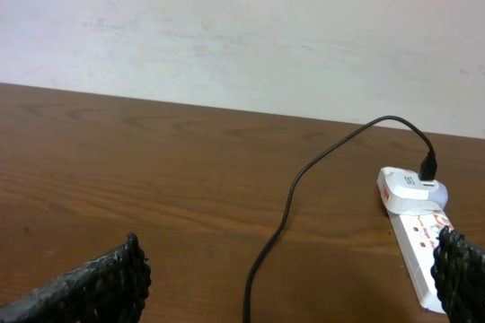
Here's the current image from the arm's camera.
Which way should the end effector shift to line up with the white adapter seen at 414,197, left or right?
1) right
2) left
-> 1) right
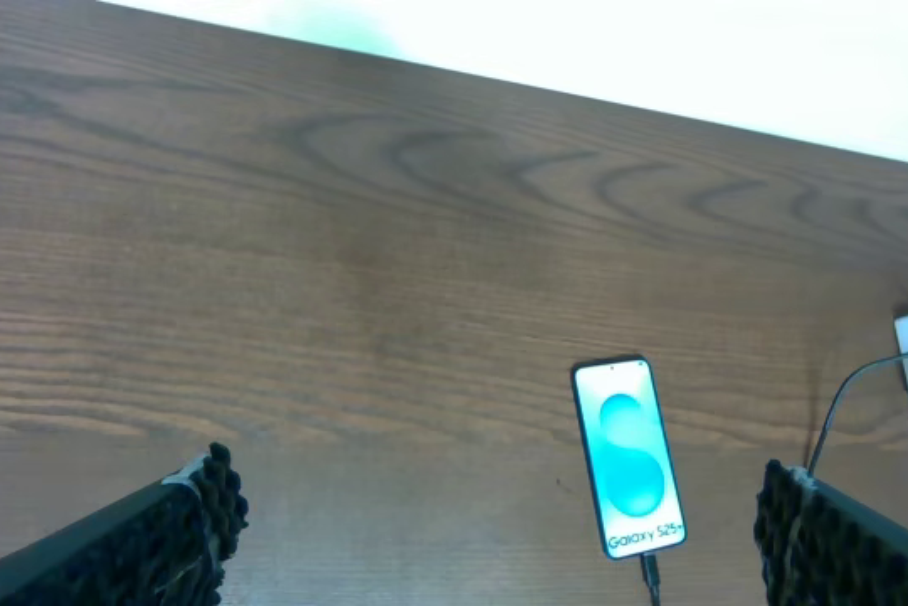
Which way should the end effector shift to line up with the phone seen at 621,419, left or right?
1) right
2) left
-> 1) right
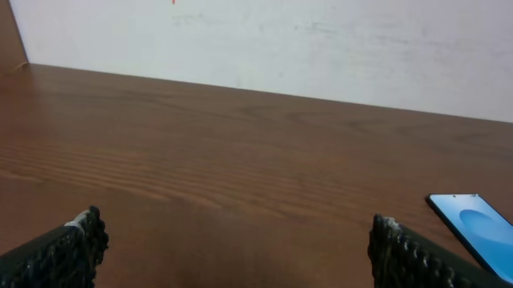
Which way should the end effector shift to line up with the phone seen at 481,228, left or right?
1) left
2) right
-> 2) right
